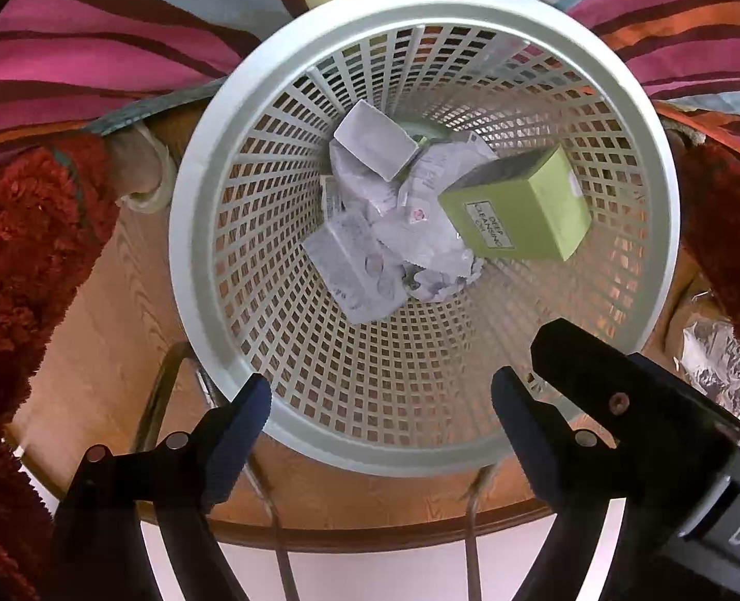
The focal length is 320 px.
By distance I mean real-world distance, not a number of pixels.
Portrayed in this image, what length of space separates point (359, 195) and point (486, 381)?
0.164m

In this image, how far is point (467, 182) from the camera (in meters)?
0.195

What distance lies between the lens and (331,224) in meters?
0.214

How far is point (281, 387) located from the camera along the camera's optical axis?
0.169 metres

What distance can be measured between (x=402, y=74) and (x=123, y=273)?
1.435ft

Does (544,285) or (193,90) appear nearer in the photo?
(193,90)

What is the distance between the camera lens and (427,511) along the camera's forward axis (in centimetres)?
68.1

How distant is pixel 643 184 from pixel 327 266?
8.38 inches

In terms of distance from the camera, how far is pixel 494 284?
0.274 m

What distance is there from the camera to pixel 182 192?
95 millimetres

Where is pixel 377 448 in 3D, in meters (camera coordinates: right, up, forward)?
(0.004, -0.091, 0.180)

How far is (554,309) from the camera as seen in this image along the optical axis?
20.9 centimetres

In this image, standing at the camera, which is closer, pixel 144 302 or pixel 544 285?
pixel 544 285

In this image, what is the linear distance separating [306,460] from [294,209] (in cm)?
50.0

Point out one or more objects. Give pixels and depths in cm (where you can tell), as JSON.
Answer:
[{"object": "wooden floor", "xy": [107, 321], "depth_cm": 38.6}, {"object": "red shaggy rug", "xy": [19, 249]}, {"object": "green box", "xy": [531, 213], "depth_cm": 15.5}, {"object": "white lattice basket", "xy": [185, 249], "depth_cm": 10.5}, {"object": "white box", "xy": [376, 138], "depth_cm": 17.5}, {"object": "striped cloth", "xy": [97, 53]}]

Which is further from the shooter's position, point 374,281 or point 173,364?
point 173,364

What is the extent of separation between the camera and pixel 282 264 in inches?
8.01

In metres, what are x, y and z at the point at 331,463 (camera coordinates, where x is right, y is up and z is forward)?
(-0.023, -0.095, 0.168)
